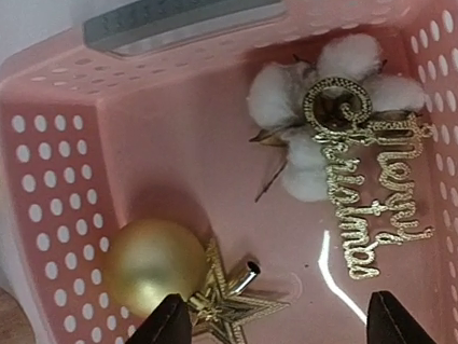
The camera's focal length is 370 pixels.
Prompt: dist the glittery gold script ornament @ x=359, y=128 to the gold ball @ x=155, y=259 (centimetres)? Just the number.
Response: 12.0

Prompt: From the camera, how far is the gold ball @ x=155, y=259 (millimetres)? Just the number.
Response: 169

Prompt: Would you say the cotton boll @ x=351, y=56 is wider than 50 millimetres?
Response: No.

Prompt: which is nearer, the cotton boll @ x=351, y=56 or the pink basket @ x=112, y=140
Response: cotton boll

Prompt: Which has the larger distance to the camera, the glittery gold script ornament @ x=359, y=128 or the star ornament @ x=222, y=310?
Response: star ornament

